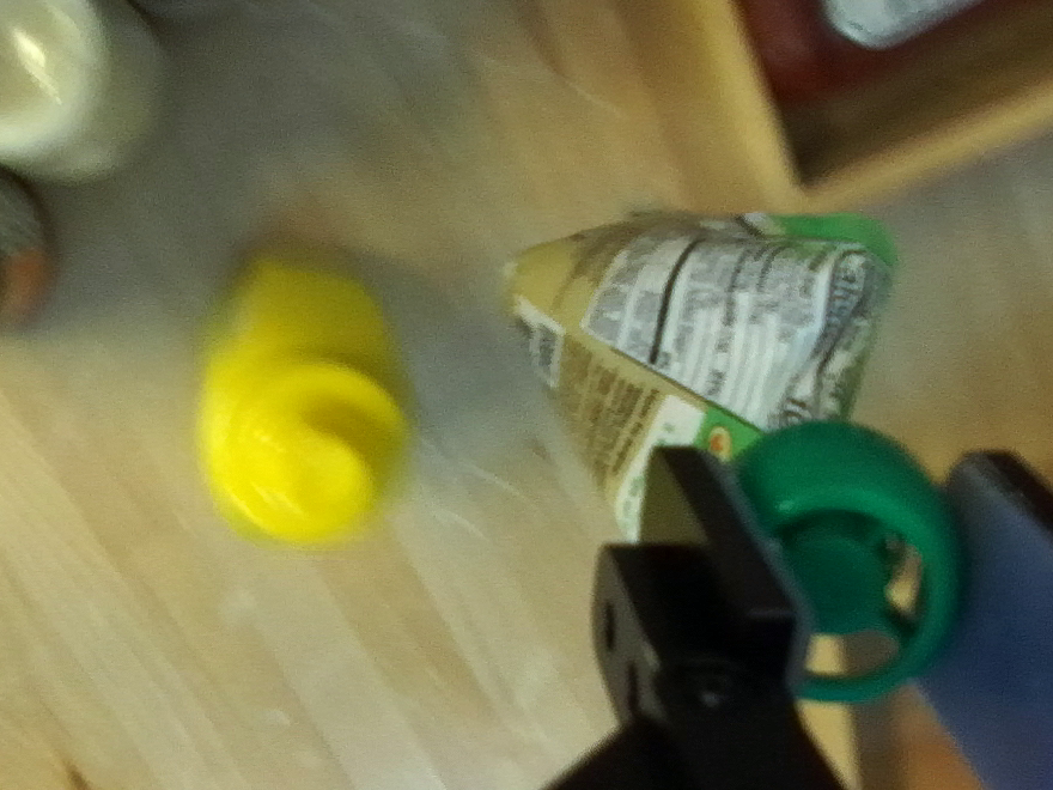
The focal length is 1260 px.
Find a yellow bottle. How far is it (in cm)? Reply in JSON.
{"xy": [304, 429], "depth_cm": 25.3}
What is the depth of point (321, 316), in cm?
28.0
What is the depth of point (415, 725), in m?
0.44
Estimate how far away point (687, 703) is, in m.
0.12
